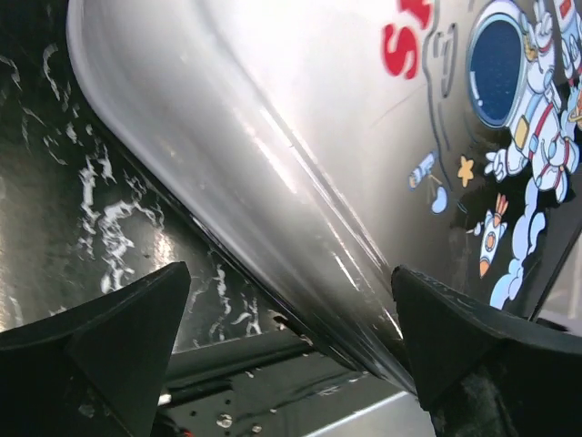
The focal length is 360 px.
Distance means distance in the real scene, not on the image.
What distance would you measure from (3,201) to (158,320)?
247mm

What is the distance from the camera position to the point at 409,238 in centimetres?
19.9

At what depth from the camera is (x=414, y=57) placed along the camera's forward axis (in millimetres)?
184

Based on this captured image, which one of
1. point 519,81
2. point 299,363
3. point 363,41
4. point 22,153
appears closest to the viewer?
point 363,41

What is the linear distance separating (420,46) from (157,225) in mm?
272

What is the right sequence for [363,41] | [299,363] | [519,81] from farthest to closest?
1. [299,363]
2. [519,81]
3. [363,41]

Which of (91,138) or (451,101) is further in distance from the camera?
(91,138)

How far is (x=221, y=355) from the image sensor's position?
0.402 m

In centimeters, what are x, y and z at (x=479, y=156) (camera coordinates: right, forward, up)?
(12.1, 22.8, 4.2)

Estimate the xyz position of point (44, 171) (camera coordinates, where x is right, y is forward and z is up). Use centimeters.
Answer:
(-20.4, 28.8, 4.1)

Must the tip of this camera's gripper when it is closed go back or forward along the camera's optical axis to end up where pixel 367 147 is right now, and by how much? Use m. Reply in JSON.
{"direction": "forward", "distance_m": 0.024}

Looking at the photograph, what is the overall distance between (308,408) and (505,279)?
0.331 m

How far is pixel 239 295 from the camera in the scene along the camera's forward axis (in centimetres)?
40.5

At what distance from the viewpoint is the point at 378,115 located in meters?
0.175

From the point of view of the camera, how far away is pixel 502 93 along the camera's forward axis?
23.5 cm

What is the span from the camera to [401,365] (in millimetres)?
193

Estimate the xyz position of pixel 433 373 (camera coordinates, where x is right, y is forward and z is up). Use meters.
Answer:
(0.041, 0.103, -0.045)

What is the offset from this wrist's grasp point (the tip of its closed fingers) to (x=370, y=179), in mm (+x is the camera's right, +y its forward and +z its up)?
(41, 28, 40)

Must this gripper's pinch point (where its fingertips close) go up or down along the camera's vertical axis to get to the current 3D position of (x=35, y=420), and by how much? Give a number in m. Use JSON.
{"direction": "down", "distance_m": 0.018}

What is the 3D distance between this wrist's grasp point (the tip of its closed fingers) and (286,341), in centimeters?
33.0

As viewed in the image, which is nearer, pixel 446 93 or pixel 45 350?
pixel 45 350

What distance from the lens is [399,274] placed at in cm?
13.6

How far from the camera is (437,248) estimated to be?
215mm

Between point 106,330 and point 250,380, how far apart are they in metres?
0.377

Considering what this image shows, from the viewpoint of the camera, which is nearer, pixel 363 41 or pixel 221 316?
pixel 363 41

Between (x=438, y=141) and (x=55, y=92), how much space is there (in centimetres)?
29.5

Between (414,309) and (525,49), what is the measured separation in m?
0.228
